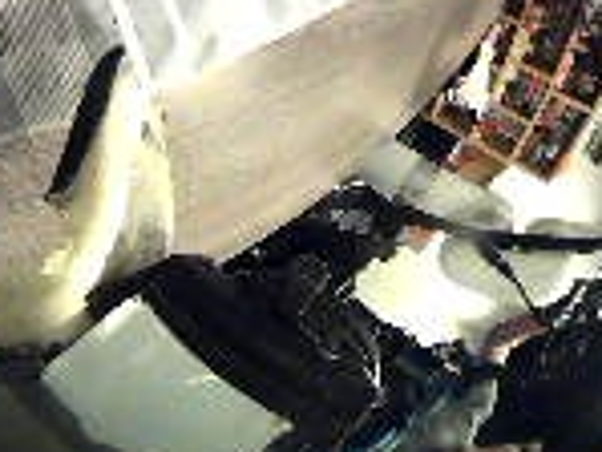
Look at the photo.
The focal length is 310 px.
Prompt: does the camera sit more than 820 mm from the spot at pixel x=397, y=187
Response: nope

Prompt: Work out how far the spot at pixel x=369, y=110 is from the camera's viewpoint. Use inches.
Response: Its depth is about 11.8 in.

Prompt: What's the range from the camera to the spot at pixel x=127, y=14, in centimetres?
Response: Roughly 6.8 cm from the viewpoint.

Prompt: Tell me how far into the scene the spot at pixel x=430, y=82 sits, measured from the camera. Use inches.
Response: Its depth is about 16.3 in.

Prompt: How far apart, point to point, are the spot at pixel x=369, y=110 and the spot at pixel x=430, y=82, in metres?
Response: Roughly 0.187 m in a straight line.

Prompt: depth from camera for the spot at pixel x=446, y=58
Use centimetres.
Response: Depth: 41.4 cm.

